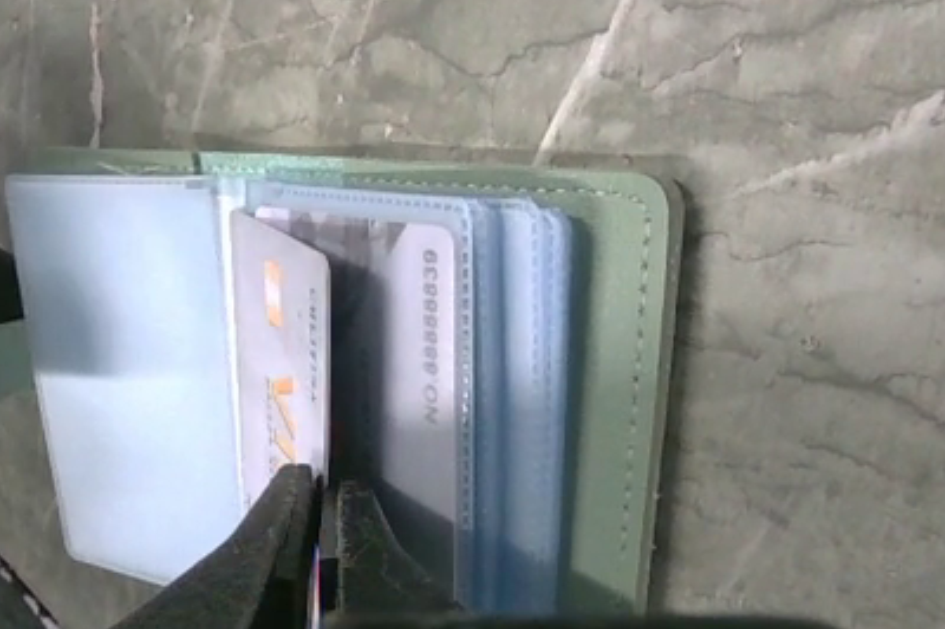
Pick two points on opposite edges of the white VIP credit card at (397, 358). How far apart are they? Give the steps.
True size: about 5.1 cm
Edge pixels: (353, 218), (455, 540)
Size in pixels = sqrt((455 - 353)^2 + (540 - 218)^2) = 338 px
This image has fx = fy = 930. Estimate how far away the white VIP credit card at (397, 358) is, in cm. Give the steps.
Distance from the camera = focal length * true size / size in pixels = 930 * 5.1 / 338 = 14.0 cm
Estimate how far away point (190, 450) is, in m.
0.200
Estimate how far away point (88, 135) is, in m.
0.224
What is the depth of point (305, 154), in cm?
16.6
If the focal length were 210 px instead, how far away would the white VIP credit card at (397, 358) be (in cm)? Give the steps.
Distance from the camera = focal length * true size / size in pixels = 210 * 5.1 / 338 = 3.2 cm
